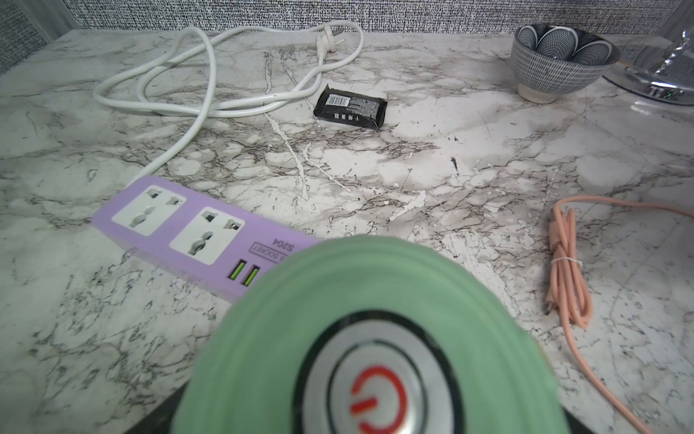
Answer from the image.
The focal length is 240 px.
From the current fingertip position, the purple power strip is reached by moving 5.5 centimeters to the left, 1.0 centimeters up and 6.5 centimeters forward.
